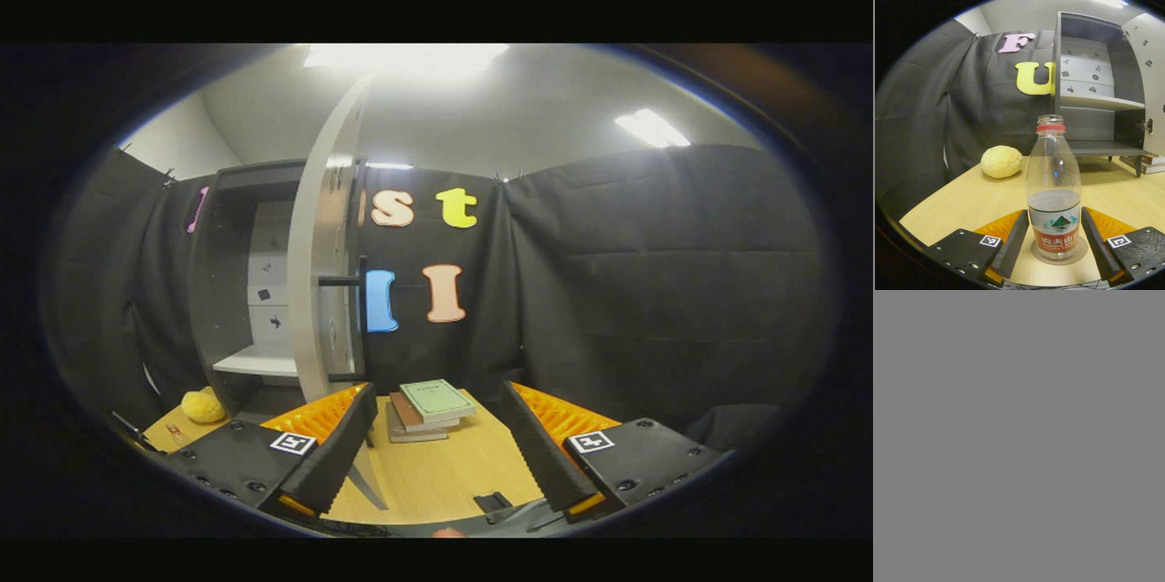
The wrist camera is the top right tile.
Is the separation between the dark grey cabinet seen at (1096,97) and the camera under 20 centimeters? Nope.
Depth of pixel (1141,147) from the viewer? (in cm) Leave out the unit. 31.6
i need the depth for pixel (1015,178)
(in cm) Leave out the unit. 48.9
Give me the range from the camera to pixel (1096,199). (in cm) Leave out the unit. 28.3
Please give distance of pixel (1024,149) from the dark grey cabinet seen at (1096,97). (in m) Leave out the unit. 0.549
